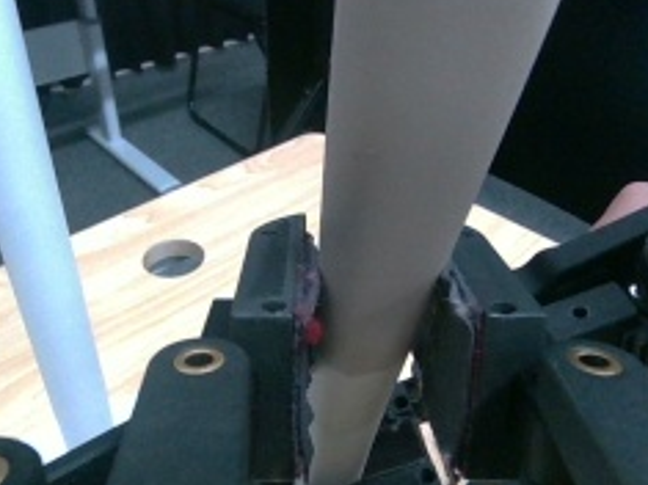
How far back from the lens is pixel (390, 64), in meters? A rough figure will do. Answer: 0.06m from the camera.
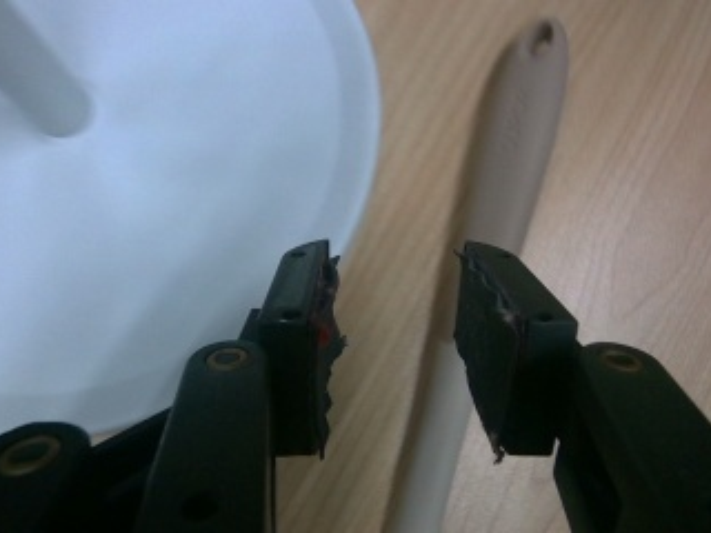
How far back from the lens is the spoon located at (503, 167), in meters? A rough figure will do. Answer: 0.15m from the camera.
